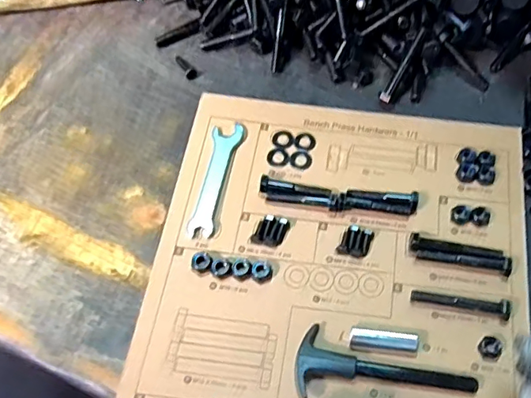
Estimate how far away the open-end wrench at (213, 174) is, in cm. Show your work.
Edge pixels: (237, 122), (206, 239)
Real size across the line of sight ≈ 10.6 cm
Size in pixels = √((237 - 206)² + (239 - 122)²) = 121 px
Focal length ≈ 500 px
Depth = focal length × real size / size in pixels = 500 × 10.6 / 121 = 43.8 cm
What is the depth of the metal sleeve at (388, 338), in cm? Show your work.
Edge pixels: (349, 337), (419, 343)
Real size across the line of sight ≈ 5.3 cm
Size in pixels = √((419 - 349)² + (343 - 337)²) = 70 px
Depth = focal length × real size / size in pixels = 500 × 5.3 / 70 = 37.9 cm
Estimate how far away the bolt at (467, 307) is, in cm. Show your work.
Edge pixels: (411, 291), (511, 312)
Real size across the line of sight ≈ 7.8 cm
Size in pixels = √((511 - 411)² + (312 - 291)²) = 102 px
Depth = focal length × real size / size in pixels = 500 × 7.8 / 102 = 38.2 cm
